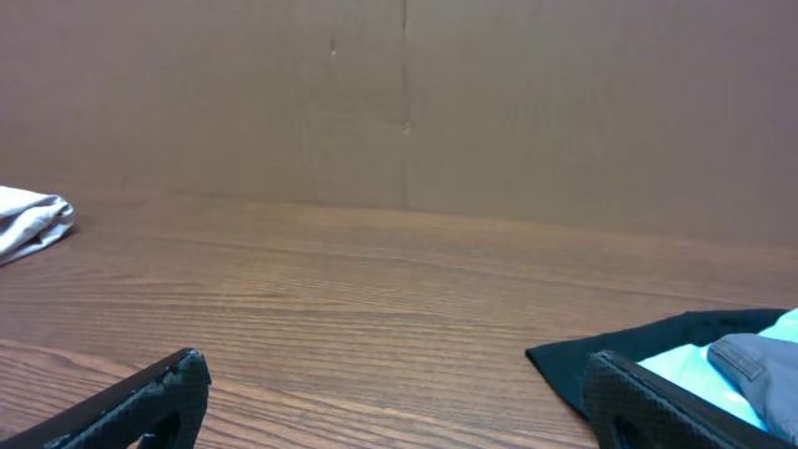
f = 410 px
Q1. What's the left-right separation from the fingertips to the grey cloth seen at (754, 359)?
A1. 0.270 metres to the right

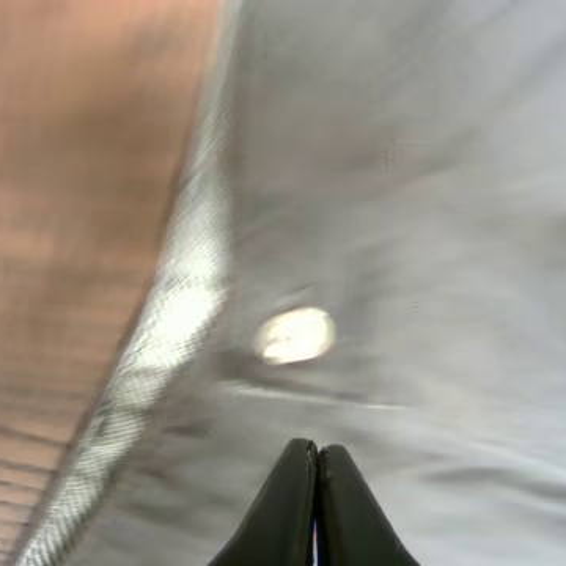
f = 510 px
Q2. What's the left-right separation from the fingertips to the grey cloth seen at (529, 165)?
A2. 0.072 metres to the right

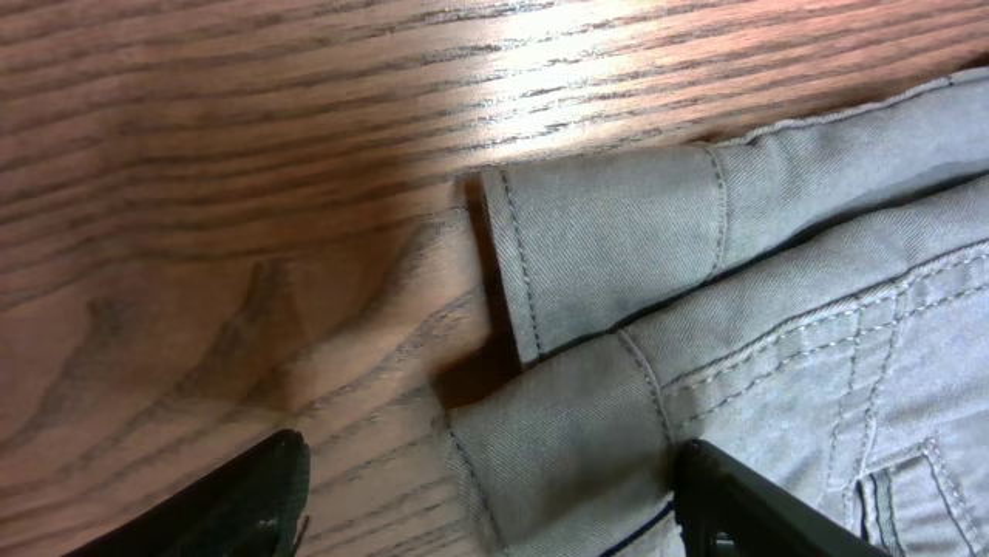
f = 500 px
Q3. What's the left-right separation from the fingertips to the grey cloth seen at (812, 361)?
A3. 0.063 metres to the right

